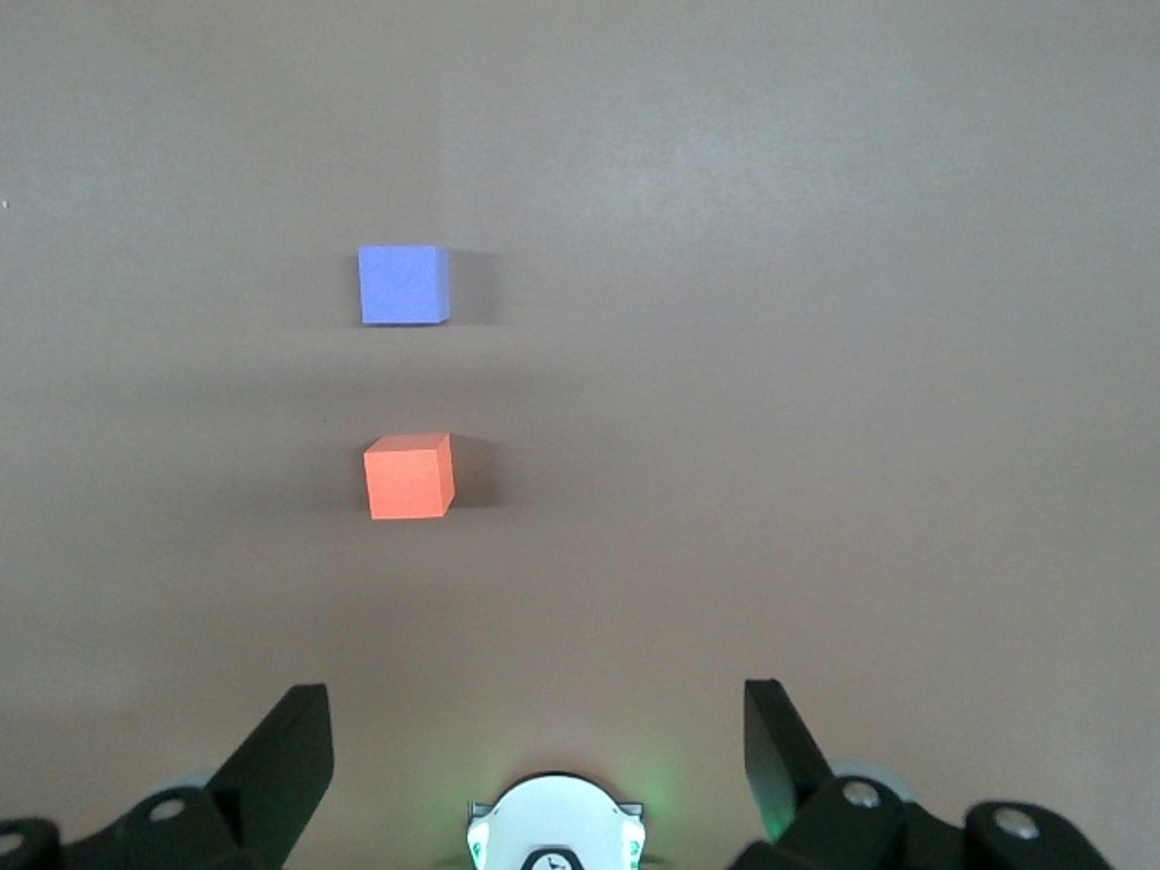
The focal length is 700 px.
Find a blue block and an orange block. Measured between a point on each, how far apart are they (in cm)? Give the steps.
Blue block: at (405, 281), depth: about 55.6 cm
Orange block: at (408, 466), depth: about 59.0 cm
Difference in the image plane: about 14.8 cm
Depth difference = 59.0 - 55.6 = 3.4 cm
Total distance = sqrt(difference in the image plane^2 + depth difference^2) = sqrt(14.8^2 + 3.4^2) = 15.2 cm
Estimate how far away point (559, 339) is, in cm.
62.7
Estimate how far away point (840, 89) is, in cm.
57.4
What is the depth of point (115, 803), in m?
0.755
